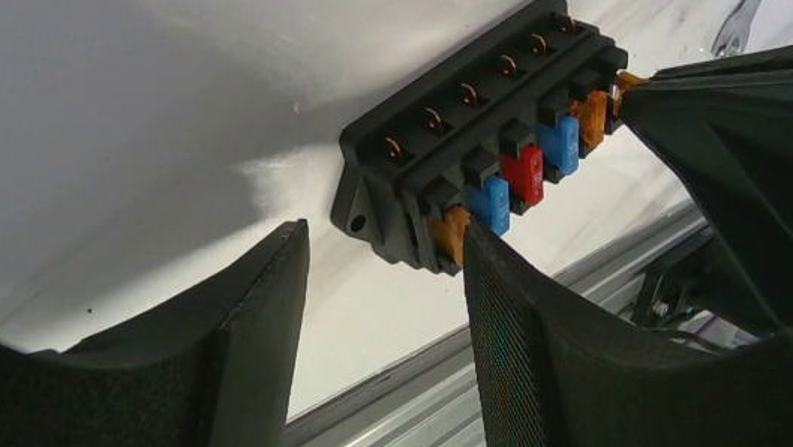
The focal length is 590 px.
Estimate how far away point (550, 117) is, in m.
0.172
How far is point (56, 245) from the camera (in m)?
0.122
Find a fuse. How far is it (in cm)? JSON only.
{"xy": [490, 198], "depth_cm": 15.9}
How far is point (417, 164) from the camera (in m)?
0.155
